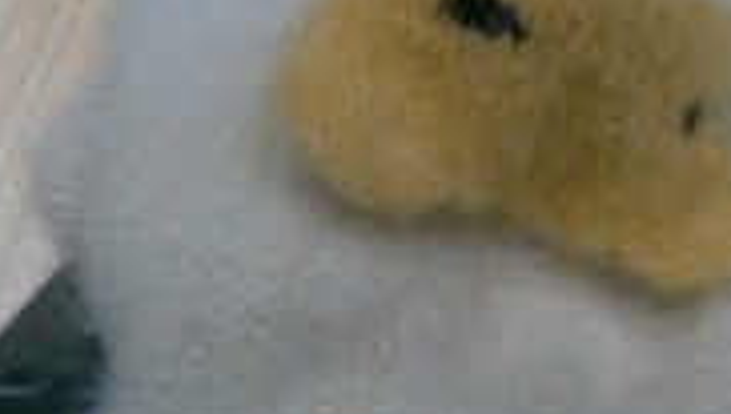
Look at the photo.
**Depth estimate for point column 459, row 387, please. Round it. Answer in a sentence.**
In camera coordinates, point column 459, row 387 has a depth of 3 in.

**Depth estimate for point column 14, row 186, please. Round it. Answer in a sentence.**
In camera coordinates, point column 14, row 186 has a depth of 5 in.

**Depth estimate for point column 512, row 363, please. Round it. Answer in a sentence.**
In camera coordinates, point column 512, row 363 has a depth of 3 in.

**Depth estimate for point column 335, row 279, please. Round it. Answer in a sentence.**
In camera coordinates, point column 335, row 279 has a depth of 3 in.

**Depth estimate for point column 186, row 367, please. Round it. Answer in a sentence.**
In camera coordinates, point column 186, row 367 has a depth of 3 in.

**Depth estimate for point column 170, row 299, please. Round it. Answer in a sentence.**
In camera coordinates, point column 170, row 299 has a depth of 3 in.

